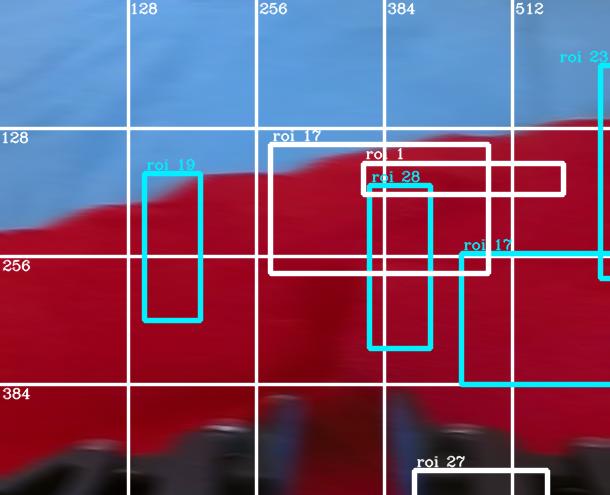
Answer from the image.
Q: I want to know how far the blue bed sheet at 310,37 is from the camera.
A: 0.363m
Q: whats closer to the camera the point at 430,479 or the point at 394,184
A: the point at 430,479
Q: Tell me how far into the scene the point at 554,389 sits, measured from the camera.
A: 0.166m
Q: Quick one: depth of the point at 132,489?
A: 0.089m
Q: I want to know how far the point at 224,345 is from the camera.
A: 0.189m
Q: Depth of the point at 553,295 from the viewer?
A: 0.190m
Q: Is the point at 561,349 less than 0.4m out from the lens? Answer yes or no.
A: yes
